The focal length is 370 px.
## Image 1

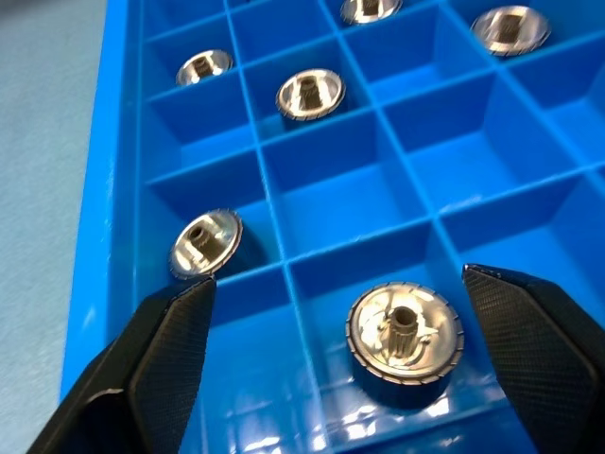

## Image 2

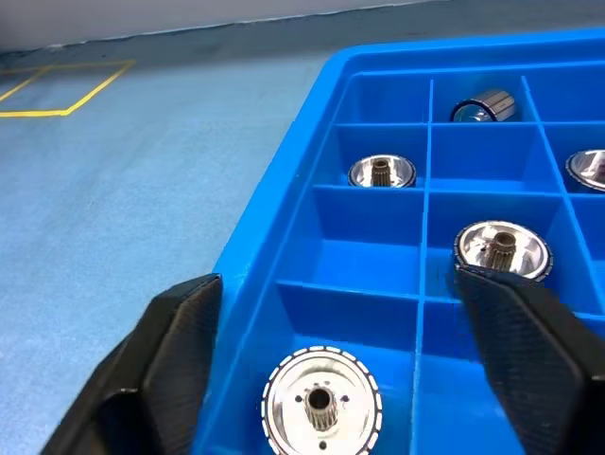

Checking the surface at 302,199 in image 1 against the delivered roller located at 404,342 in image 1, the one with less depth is the delivered roller located at 404,342 in image 1.
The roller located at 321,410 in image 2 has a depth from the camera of 123 millimetres.
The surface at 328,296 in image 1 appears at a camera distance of 148 millimetres.
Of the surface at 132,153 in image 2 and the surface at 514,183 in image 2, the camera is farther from the surface at 132,153 in image 2.
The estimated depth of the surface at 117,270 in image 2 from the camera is 325 millimetres.
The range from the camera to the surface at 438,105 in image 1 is 157 millimetres.
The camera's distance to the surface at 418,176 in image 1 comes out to 170 millimetres.
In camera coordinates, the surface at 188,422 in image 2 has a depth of 73 millimetres.
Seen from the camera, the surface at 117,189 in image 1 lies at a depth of 133 millimetres.
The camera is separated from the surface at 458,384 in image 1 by 123 millimetres.
